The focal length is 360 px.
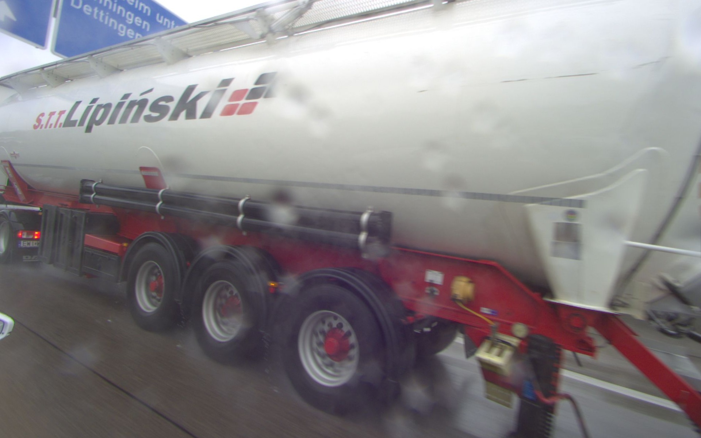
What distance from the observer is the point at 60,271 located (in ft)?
20.7

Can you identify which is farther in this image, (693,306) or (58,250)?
(58,250)

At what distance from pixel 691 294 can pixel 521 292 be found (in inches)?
35.4

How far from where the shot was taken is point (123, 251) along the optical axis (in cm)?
462

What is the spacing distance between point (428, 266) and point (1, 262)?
278 inches

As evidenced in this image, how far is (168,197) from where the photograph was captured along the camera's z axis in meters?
4.25

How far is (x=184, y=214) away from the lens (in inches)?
171

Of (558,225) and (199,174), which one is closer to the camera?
(558,225)

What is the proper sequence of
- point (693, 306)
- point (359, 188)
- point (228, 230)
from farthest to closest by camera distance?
1. point (228, 230)
2. point (359, 188)
3. point (693, 306)

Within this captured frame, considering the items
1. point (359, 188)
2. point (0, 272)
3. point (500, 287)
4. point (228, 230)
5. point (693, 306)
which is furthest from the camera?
point (0, 272)

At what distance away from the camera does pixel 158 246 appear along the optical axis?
5195 millimetres

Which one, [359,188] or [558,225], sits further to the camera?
[359,188]

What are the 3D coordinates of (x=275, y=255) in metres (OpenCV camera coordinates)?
(-0.82, 0.27, 3.87)

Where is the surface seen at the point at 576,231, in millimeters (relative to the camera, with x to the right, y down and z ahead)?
(1396, 20, 2243)

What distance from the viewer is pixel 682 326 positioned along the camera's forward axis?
2063 mm

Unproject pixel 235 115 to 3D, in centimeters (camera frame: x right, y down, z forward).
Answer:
(-125, -117, 384)

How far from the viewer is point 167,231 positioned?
5023mm

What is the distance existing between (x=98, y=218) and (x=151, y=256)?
2.42 m

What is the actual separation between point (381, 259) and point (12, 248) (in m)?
6.48

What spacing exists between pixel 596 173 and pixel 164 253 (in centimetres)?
438

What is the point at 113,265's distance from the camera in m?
4.68

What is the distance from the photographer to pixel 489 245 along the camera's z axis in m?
2.61

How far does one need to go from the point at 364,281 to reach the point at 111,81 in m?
4.98
